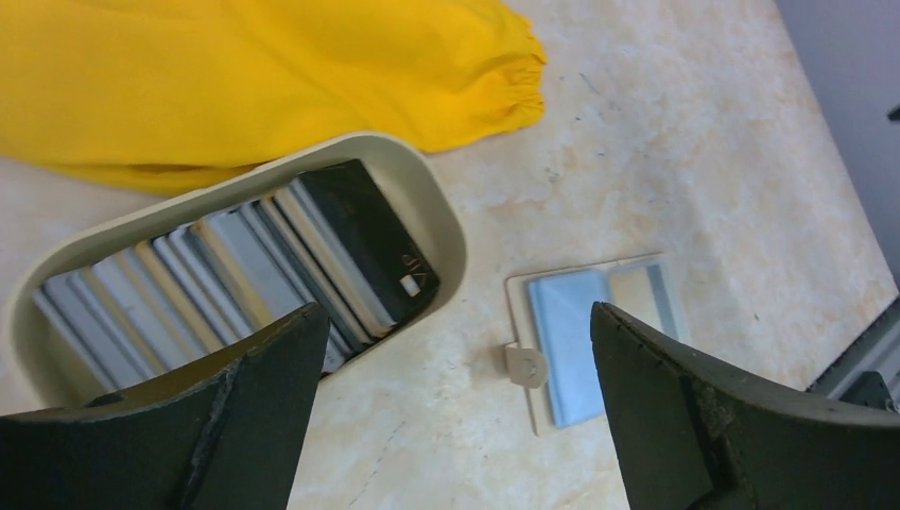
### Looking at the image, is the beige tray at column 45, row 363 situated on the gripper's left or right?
left

